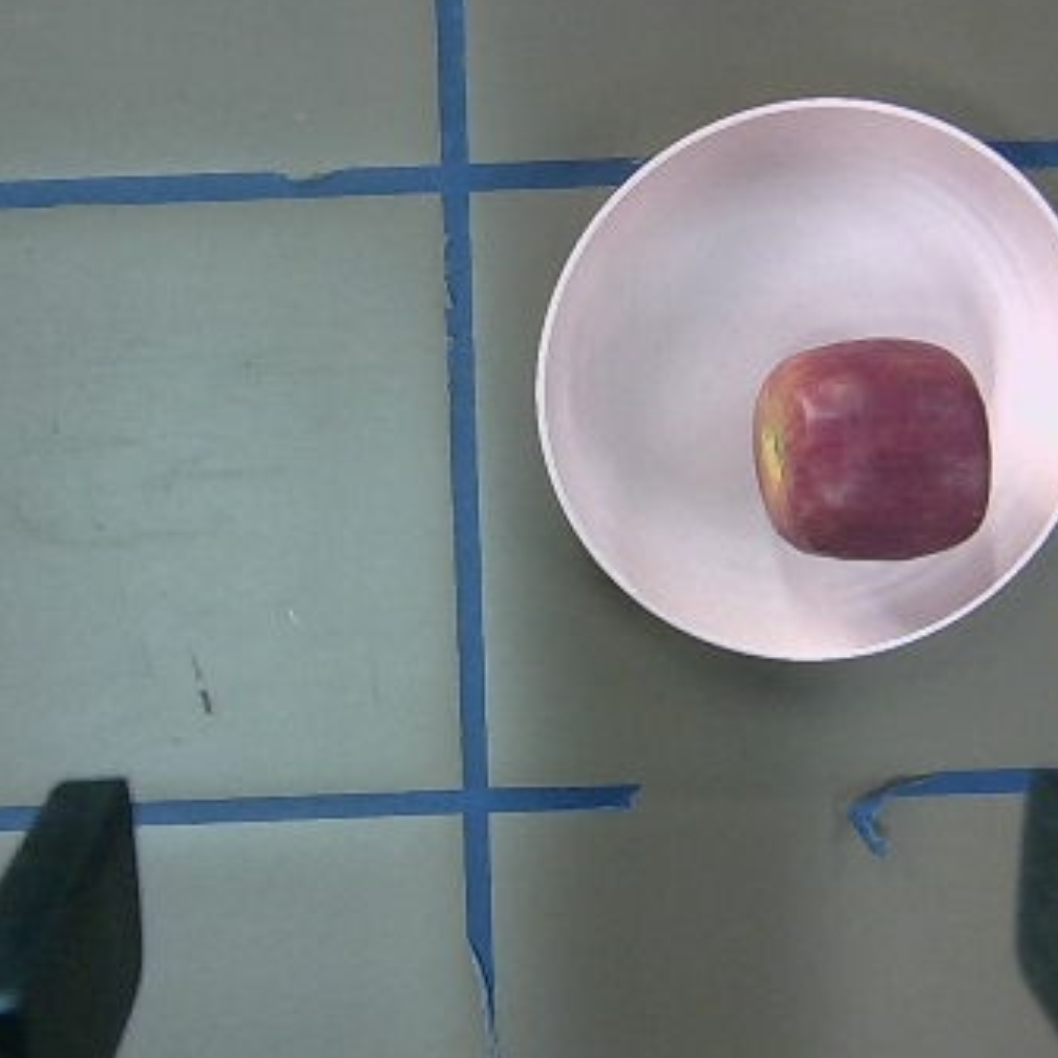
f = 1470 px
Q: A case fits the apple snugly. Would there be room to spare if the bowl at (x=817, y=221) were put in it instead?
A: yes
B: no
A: B
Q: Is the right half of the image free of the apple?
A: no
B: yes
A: A
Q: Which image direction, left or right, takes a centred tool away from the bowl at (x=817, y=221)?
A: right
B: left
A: B
